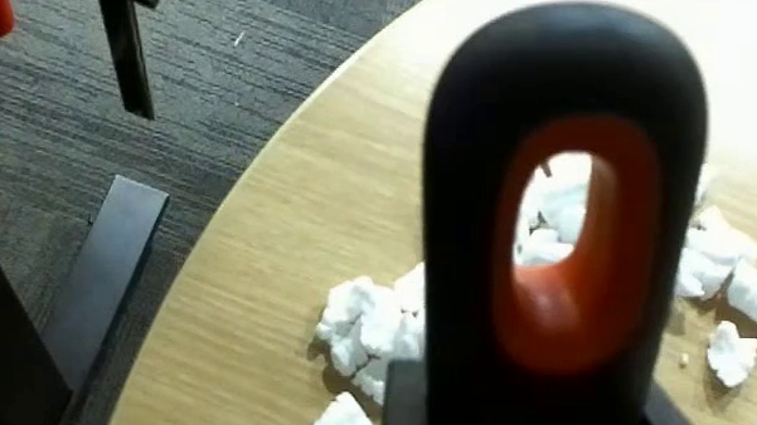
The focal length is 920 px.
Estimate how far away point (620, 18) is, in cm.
10.2
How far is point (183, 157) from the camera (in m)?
1.300
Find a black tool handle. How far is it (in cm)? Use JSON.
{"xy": [572, 79], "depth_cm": 10.0}
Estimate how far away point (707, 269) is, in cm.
43.1
